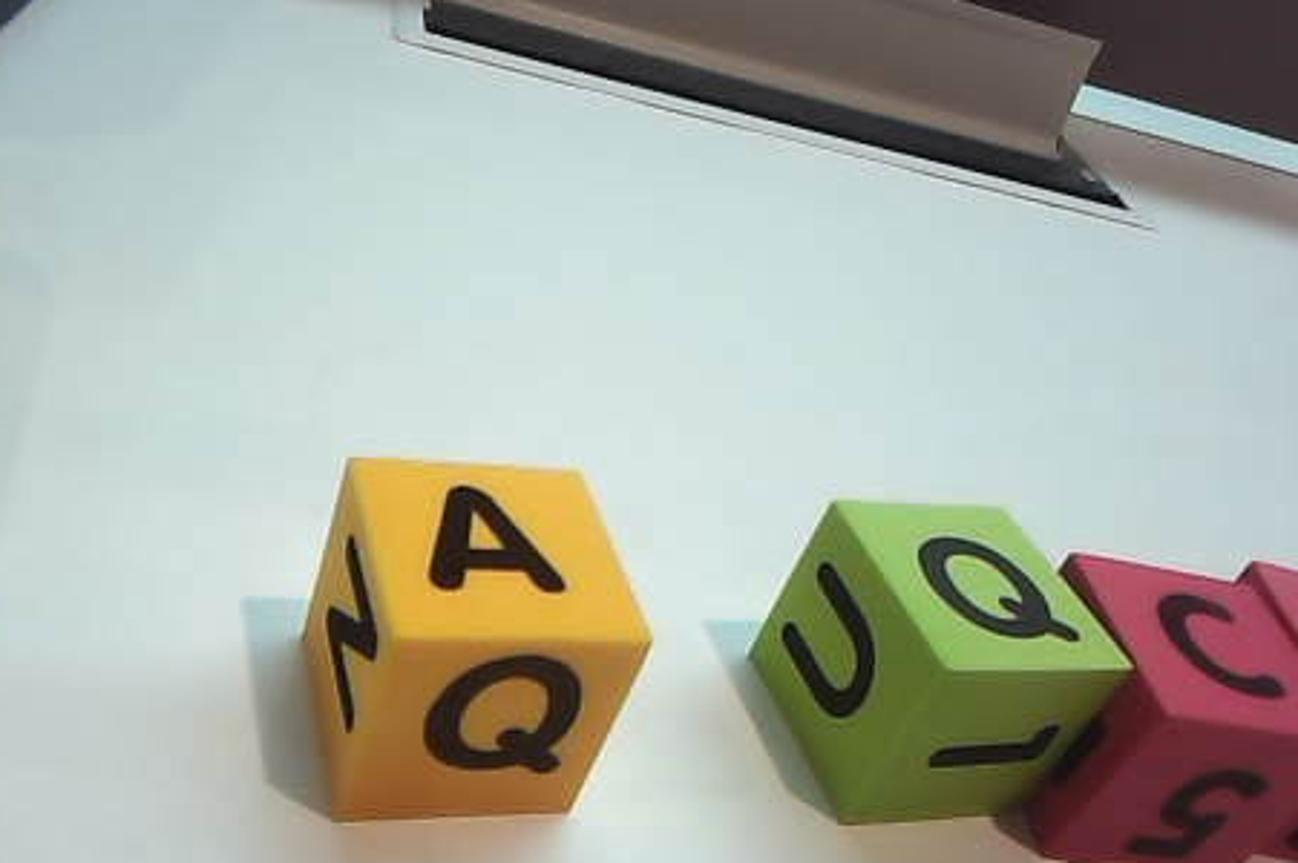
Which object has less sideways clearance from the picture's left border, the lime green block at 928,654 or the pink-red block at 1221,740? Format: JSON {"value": "the lime green block"}
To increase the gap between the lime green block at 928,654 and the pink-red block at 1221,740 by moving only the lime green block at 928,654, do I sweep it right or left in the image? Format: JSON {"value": "left"}
